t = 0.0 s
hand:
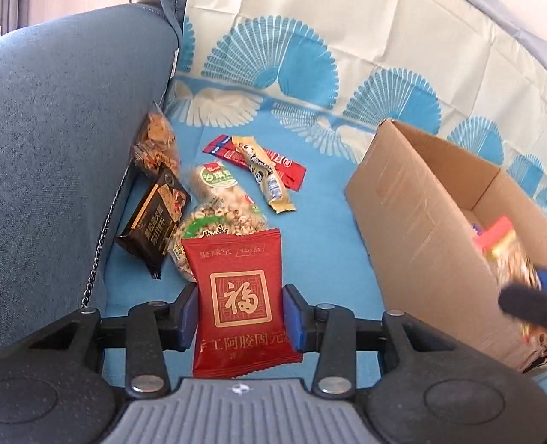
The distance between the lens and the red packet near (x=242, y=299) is 6 in.
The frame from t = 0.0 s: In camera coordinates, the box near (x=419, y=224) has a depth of 11 in.
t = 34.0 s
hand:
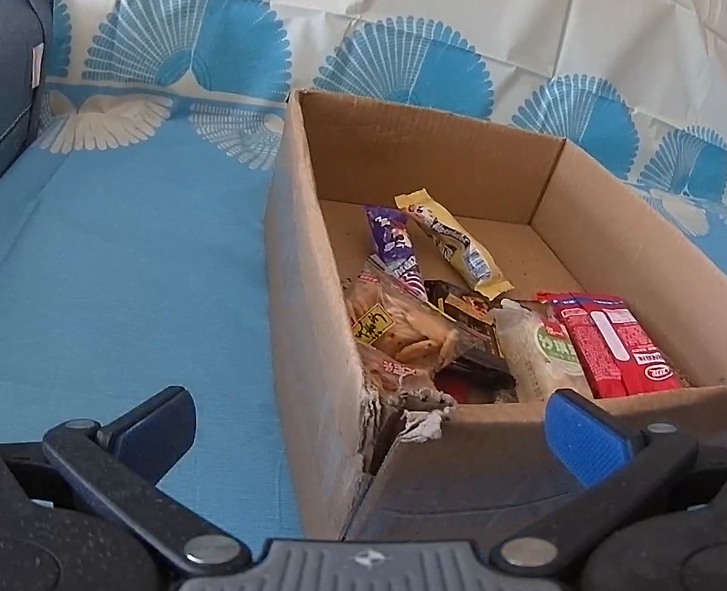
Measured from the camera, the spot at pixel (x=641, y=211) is 16 in away.
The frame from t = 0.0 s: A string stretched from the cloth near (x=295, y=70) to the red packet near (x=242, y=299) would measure 21 in.
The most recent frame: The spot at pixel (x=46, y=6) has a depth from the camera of 20 in.
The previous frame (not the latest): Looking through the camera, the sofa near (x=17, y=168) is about 4 in away.
